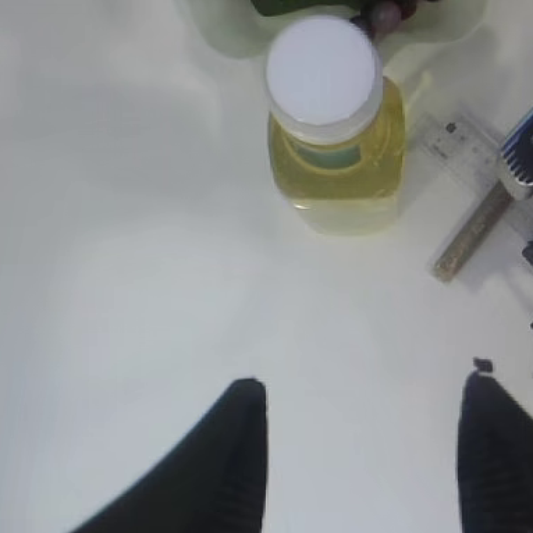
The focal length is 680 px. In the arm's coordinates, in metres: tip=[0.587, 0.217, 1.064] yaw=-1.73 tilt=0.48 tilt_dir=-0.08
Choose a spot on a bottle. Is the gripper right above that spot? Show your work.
Bottle: pixel (338, 113)
Spot straight below the gripper: (376, 352)
Error right in the image ≈ -0.011 m
Error up in the image ≈ 0.087 m
Image right, in the arm's axes = (cos(yaw), sin(yaw)) = (cos(-1.73), sin(-1.73)) = (-0.159, -0.987)
Image up, in the arm's axes = (-sin(yaw), cos(yaw)) = (0.987, -0.159)
Move = error right * image right + error up * image up = -0.011 * (-0.159, -0.987) + 0.087 * (0.987, -0.159) = (0.088, -0.003) m
Goal = tip + move = (0.587, 0.217) + (0.088, -0.003) = (0.675, 0.214) m
Distance to move = sqrt(0.088^2 + (-0.003)^2) = 0.088 m
Lined up (within 0.02 m)? 0.088 >= 0.02, so no
